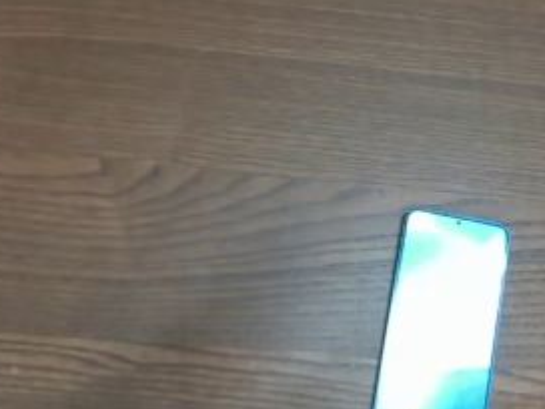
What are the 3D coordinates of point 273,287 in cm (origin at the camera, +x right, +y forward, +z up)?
(0.2, 44.4, -5.7)

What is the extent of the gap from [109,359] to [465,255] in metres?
0.25

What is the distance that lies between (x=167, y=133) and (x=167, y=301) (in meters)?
0.12

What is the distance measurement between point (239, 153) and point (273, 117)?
0.118 ft

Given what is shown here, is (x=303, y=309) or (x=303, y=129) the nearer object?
(x=303, y=309)

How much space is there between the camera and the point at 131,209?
0.46 m

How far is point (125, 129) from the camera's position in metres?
0.47

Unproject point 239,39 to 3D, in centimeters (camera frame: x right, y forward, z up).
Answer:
(-2.2, 48.9, 12.0)

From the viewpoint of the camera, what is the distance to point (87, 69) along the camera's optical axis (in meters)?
0.48

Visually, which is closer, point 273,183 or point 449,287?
point 449,287

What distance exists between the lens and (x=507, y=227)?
0.45m

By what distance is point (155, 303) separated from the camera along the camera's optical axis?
44.3 centimetres

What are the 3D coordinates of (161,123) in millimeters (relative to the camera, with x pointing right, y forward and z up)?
(-76, 474, 56)

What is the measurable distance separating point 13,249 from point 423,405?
0.29 metres

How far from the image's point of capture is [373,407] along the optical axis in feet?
1.37

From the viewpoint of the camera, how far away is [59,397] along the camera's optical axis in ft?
1.41

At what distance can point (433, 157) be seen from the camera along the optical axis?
1.525 ft

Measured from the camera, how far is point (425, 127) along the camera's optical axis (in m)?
0.47

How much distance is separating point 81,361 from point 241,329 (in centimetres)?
10.4

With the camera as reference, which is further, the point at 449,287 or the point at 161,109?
the point at 161,109

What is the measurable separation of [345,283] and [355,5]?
21.1 centimetres
